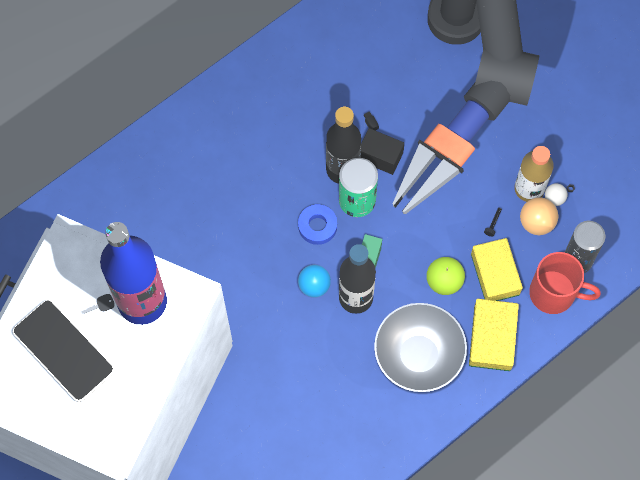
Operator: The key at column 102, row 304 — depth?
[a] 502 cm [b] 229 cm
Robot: b
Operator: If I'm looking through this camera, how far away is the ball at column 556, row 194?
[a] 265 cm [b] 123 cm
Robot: a
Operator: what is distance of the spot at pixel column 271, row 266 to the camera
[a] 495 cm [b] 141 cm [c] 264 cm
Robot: c
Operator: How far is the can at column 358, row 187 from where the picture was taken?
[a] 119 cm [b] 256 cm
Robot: b
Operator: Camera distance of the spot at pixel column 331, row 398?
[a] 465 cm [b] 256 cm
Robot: b
